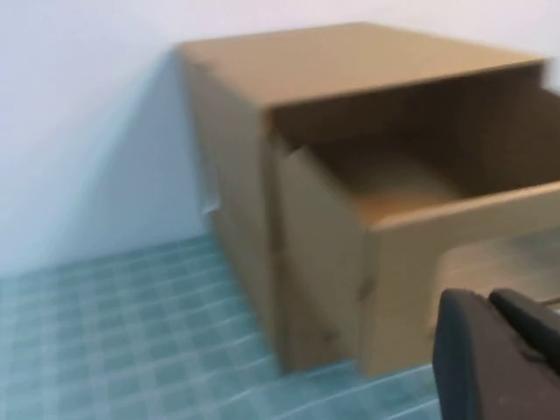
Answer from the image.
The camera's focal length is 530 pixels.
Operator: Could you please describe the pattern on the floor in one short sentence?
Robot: The floor has a grid pattern of blue-green square tiles with lighter lines between them.
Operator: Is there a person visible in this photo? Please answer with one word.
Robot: No
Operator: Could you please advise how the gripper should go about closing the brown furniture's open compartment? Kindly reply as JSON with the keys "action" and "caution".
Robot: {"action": "Push gently and evenly on the front panel, towards the body of the furniture.", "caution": "Keep the fingers clear of the gap as it closes."}
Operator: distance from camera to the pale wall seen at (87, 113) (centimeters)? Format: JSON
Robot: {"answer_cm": 68.3}
